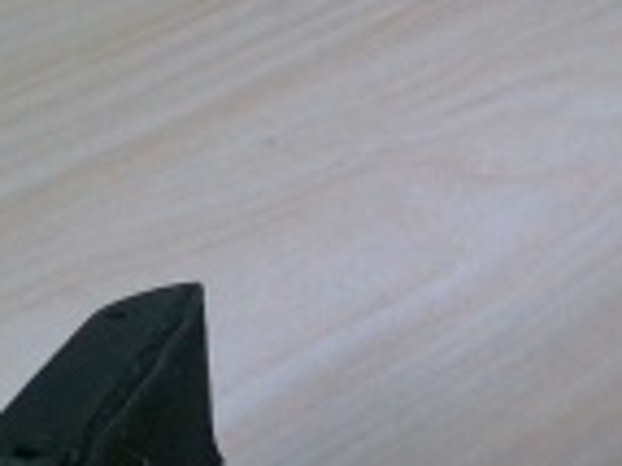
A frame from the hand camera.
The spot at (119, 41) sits 213 millimetres from the camera.
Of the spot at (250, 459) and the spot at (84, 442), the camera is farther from the spot at (250, 459).
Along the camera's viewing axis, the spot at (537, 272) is 170 millimetres out.
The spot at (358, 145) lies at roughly 191 millimetres from the camera.
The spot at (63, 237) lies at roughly 187 millimetres from the camera.
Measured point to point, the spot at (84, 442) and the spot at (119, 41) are 154 millimetres apart.
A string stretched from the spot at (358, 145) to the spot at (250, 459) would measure 67 millimetres.
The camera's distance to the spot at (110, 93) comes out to 206 millimetres.
